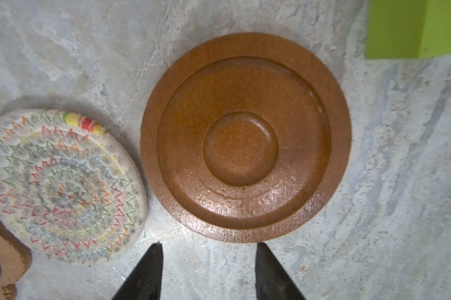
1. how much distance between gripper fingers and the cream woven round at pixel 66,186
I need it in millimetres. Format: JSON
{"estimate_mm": 102}
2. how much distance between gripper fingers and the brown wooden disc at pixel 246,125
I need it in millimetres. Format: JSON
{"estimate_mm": 62}
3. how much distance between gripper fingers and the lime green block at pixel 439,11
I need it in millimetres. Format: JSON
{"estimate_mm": 122}
